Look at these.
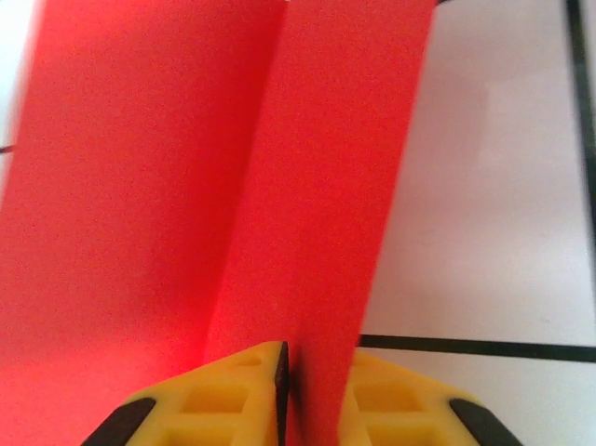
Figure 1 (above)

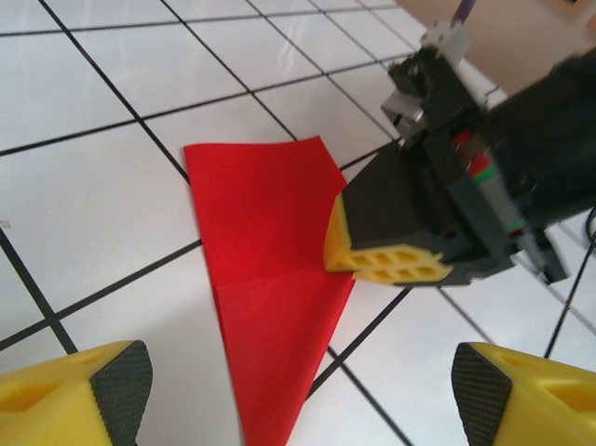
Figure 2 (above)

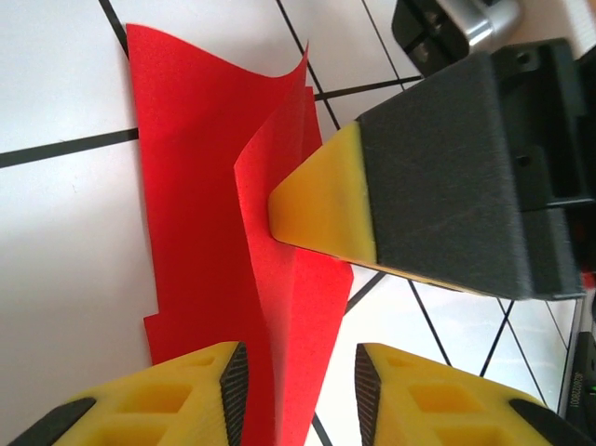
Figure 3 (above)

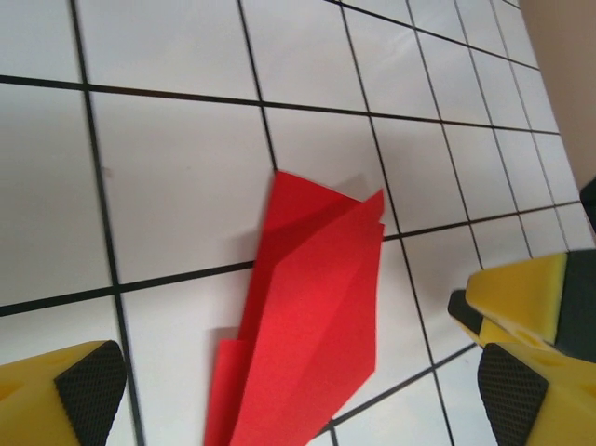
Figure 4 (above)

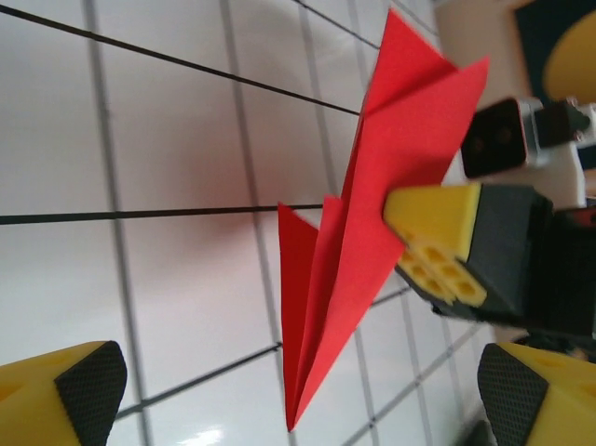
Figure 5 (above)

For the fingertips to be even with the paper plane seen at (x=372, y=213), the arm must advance 0.079 meters.
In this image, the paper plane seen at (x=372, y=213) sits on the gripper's right.
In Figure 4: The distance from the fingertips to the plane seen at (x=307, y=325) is 0.111 meters.
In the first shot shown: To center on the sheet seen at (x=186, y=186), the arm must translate left.
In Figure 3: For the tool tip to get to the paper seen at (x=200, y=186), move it 0.037 meters to the left, 0.025 meters up and 0.058 meters forward.
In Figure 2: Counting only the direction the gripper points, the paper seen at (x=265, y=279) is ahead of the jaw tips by 0.107 meters.
